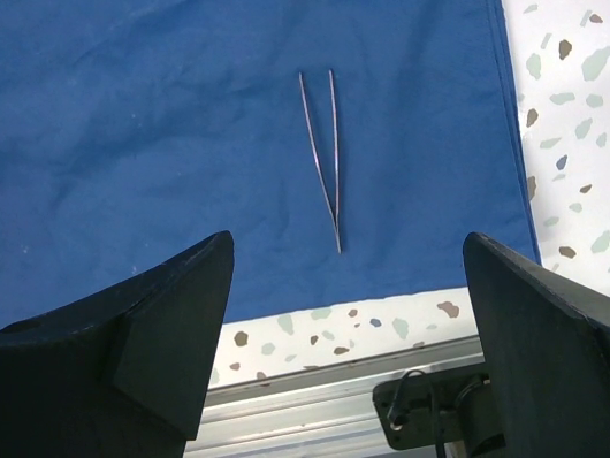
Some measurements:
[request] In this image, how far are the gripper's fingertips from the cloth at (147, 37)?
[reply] 23.5 centimeters.
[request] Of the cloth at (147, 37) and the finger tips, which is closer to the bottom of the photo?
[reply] The finger tips.
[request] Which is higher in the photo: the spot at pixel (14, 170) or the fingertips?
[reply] The spot at pixel (14, 170).
